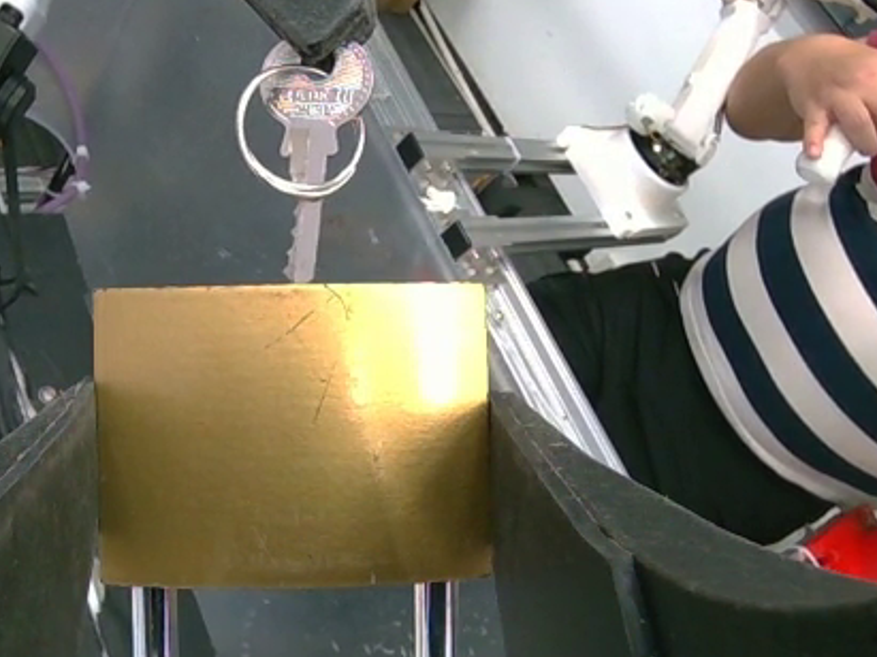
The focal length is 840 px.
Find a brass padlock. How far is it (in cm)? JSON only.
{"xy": [293, 429], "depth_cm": 13.4}
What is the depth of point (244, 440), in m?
0.134
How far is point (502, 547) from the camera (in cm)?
12.6
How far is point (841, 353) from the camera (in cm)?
81.1
